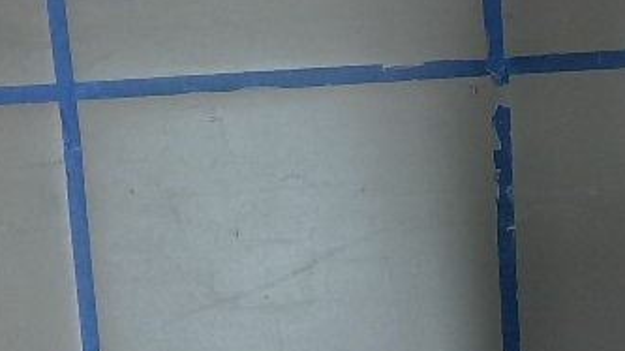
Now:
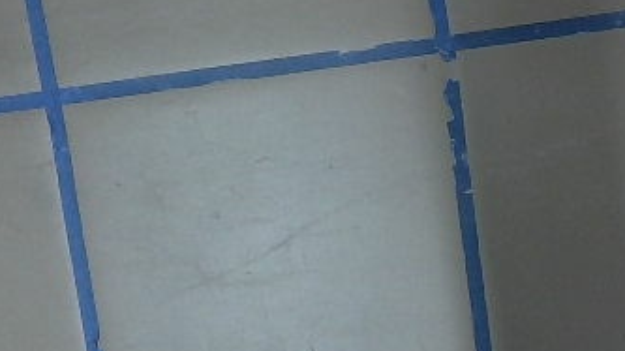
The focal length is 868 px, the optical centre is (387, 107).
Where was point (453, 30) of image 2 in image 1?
[508, 53]
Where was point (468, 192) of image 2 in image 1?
[509, 228]
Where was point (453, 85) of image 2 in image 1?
[503, 111]
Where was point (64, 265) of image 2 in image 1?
[66, 274]
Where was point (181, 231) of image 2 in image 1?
[195, 247]
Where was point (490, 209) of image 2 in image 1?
[532, 248]
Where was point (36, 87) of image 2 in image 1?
[50, 79]
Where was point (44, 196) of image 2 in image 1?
[50, 197]
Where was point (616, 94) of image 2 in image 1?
out of view
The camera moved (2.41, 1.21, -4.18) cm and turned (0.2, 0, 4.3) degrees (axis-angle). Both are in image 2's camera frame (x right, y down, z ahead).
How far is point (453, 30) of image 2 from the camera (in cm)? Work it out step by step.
In image 1: (508, 53)
Lens distortion: small
With the camera's turn undone = (508, 53) rotated by (-0.2, 0, -4.3) degrees = (504, 47)
Parallax in x = 504 - 453 = 51 px
Pixels from centre = 504 - 387 = 117 px
Depth = (focal length * move right - pixels from centre * move ahead) / parallax = (868 * 2.41 - 117 * (-4.18)) / 51 = (2091.88 - (-489.06)) / 51 = 2580.94 / 51 = 50.6 cm
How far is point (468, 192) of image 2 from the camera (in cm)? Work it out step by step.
In image 1: (509, 228)
Lens distortion: small
With the camera's turn undone = (509, 228) rotated by (-0.2, 0, -4.3) degrees = (518, 222)
Parallax in x = 518 - 468 = 50 px
Pixels from centre = 518 - 387 = 131 px
Depth = (focal length * move right - pixels from centre * move ahead) / parallax = (868 * 2.41 - 131 * (-4.18)) / 50 = (2091.88 - (-547.58)) / 50 = 2639.46 / 50 = 52.8 cm
